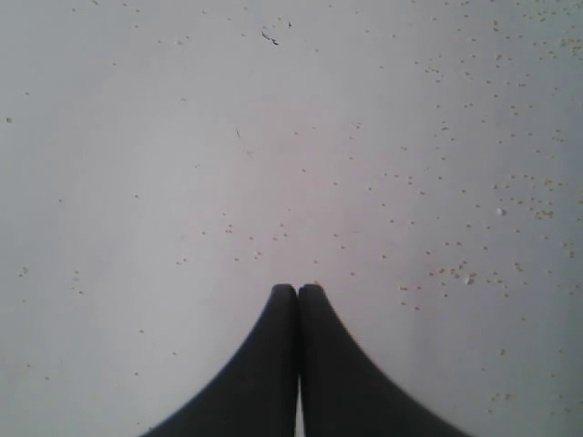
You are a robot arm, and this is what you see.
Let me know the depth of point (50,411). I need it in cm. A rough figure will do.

Point (50,411) sits 30 cm from the camera.

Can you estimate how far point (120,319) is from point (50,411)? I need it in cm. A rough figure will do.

The distance of point (50,411) from point (120,319) is about 7 cm.

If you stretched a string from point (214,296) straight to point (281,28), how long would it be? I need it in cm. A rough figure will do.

Going straight from point (214,296) to point (281,28) covers 19 cm.

